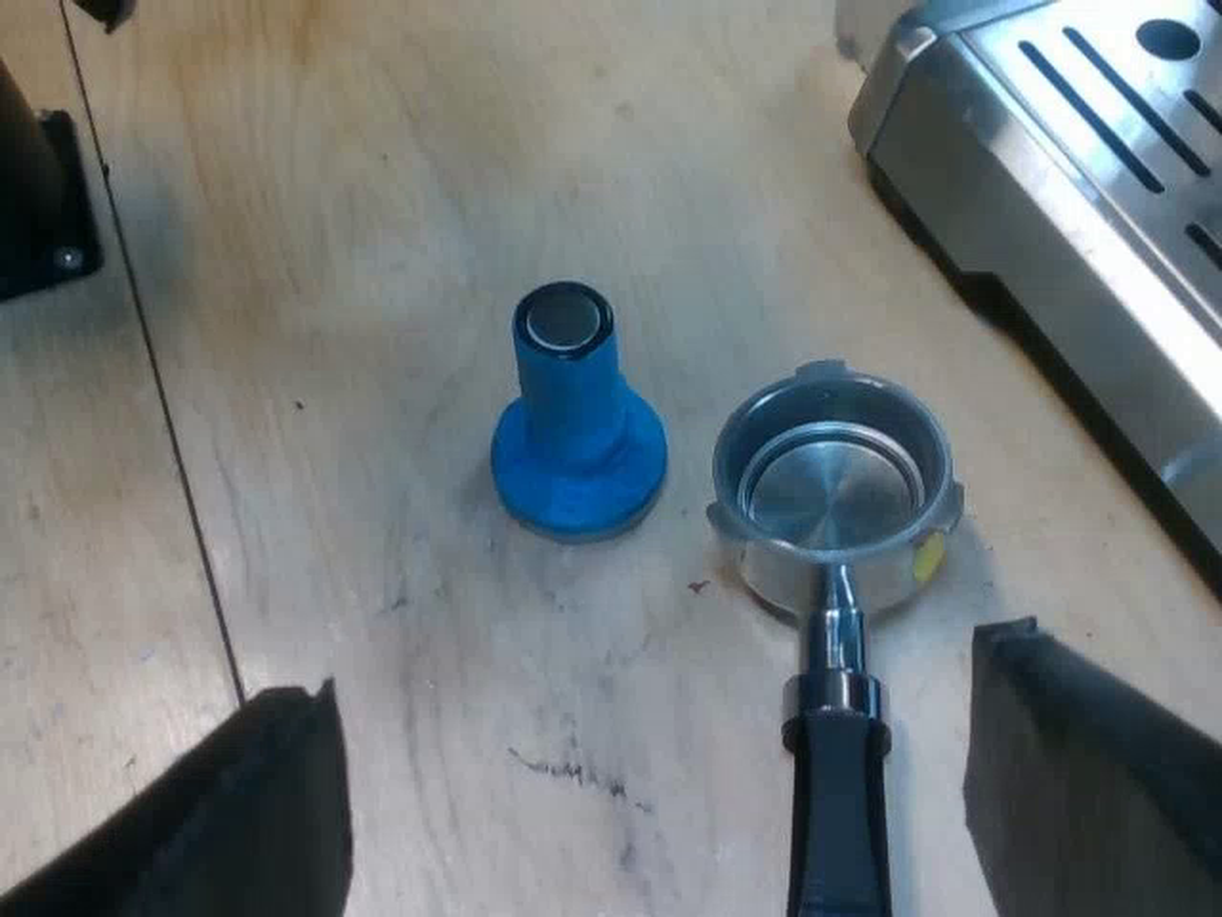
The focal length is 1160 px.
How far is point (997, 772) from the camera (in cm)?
10.7
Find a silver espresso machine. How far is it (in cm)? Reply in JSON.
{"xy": [1070, 172], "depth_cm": 32.1}
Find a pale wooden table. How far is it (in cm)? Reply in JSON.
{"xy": [382, 230], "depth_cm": 39.3}
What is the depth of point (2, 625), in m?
0.321
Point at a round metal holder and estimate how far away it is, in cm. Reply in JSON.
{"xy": [835, 488], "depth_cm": 31.2}
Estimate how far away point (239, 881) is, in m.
0.088
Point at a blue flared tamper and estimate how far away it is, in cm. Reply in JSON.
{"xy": [573, 430], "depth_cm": 30.1}
